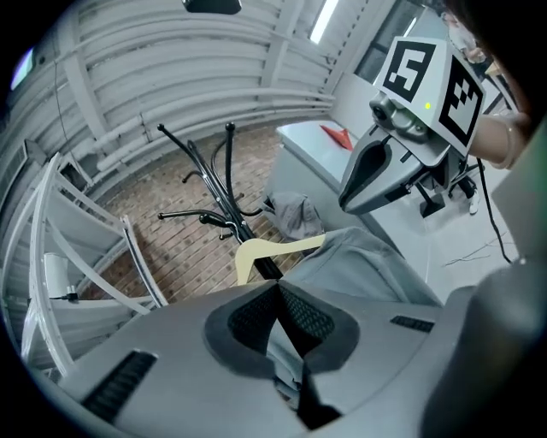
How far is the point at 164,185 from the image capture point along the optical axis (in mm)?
820

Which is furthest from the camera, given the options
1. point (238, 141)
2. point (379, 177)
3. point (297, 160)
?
point (238, 141)

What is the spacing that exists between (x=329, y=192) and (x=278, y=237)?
57.1cm

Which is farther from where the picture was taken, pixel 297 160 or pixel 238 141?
pixel 238 141

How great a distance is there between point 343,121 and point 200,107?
315.0 cm

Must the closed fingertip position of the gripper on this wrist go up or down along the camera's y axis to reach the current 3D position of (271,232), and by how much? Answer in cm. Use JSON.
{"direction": "down", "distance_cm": 5.0}

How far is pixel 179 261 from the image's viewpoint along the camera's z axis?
2.169 feet

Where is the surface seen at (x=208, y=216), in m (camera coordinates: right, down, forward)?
(-0.139, -0.002, 0.256)

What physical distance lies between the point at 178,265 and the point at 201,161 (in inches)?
25.43

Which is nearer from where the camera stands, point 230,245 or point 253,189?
point 230,245

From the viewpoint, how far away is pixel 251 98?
1.164 metres

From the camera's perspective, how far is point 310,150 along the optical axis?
39.2 cm

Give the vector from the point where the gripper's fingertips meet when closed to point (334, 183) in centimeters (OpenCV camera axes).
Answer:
(18.1, -16.2, 26.9)

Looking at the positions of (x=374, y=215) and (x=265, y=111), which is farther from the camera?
(x=265, y=111)

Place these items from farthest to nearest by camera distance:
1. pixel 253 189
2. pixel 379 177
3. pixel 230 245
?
pixel 253 189 → pixel 230 245 → pixel 379 177

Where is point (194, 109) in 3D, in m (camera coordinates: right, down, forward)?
(-0.719, -0.968, 0.842)

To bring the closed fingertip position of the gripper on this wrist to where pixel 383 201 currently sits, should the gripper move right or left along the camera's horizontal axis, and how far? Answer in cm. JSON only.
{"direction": "right", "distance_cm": 10.8}

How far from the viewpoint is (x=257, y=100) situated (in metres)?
1.215

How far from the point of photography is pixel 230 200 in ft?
1.176

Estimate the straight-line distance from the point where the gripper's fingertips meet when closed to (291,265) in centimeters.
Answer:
78.9

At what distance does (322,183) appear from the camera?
413 millimetres

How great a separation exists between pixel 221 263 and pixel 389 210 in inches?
34.73

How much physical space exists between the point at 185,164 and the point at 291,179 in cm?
99.8

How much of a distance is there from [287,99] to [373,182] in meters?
2.189

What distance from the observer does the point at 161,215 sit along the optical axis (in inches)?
12.65

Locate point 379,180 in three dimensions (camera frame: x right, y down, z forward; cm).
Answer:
(10.6, -3.8, 10.7)

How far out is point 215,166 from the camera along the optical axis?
40.32 inches
